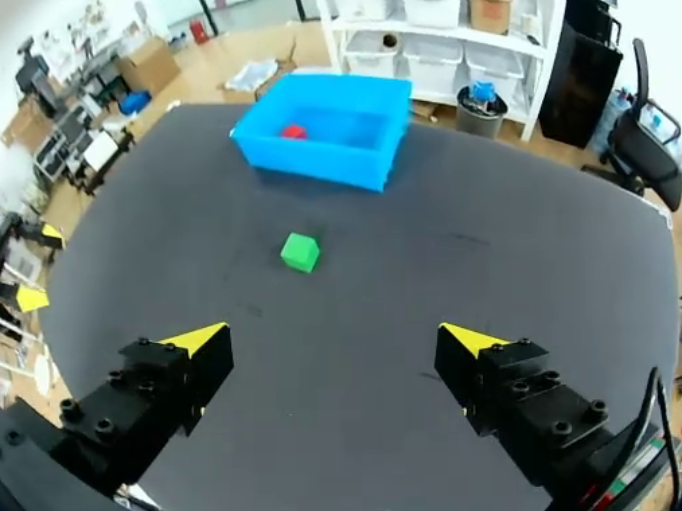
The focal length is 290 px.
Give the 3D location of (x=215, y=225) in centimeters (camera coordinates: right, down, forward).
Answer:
(-17.7, -4.0, 37.5)

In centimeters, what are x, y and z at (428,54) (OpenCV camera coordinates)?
(44.1, -100.3, 112.0)

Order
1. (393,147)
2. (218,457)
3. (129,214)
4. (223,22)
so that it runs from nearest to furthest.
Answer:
(218,457)
(393,147)
(129,214)
(223,22)

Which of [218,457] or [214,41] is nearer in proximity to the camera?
[218,457]

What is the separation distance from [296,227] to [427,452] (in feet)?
0.970

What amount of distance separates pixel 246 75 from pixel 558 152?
1937 mm

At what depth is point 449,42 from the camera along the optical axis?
109.7cm

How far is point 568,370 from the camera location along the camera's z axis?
21.5 cm

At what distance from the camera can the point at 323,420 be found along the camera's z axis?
0.813 ft

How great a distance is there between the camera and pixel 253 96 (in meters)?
1.392

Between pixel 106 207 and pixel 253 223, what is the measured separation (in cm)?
40.3

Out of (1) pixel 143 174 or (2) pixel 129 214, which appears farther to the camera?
(1) pixel 143 174

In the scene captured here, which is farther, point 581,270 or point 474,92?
point 474,92

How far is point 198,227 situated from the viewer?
0.379 m

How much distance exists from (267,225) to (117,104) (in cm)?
358.2

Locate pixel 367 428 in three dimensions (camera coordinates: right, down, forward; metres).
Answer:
(0.025, 0.168, 0.238)

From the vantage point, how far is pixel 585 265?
0.256 metres

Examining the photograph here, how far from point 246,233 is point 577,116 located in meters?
1.722

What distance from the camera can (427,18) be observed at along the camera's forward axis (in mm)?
861

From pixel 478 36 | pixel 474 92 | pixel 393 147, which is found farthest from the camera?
pixel 474 92

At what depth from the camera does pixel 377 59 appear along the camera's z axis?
1211mm

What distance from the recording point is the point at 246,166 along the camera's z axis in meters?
0.418

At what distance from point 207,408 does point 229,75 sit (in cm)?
259.4
